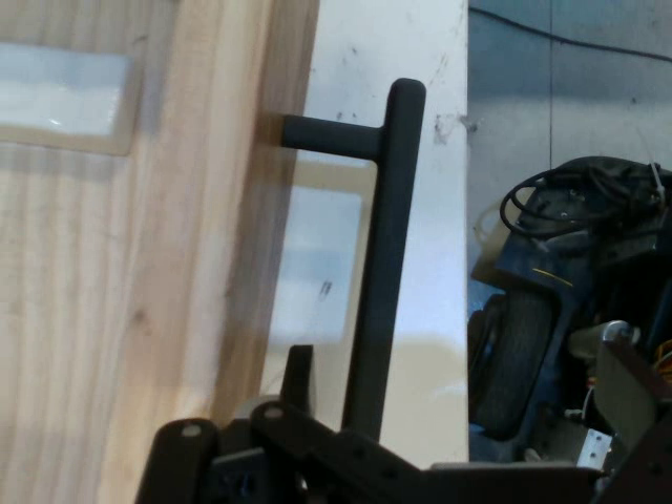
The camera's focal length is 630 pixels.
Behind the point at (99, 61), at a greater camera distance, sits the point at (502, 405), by 16 inches.
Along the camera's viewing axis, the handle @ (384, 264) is 10 inches out.
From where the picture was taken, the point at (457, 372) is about 12 inches away.
